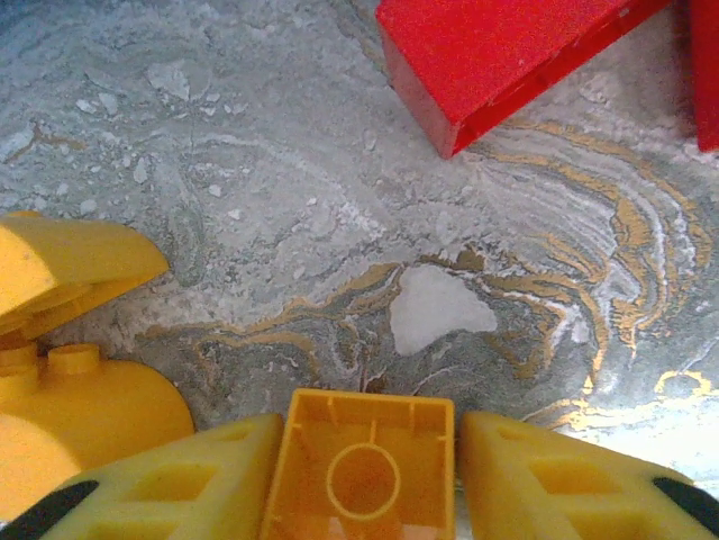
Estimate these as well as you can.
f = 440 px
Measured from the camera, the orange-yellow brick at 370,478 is 8.4 cm away.
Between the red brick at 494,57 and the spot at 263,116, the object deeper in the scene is the spot at 263,116.
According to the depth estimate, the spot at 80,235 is 7.9 cm from the camera.
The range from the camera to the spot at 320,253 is 9.5 cm.
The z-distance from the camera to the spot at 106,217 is 10.1 cm.
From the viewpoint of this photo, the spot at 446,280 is 9.1 cm away.
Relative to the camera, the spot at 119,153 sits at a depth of 9.9 cm.
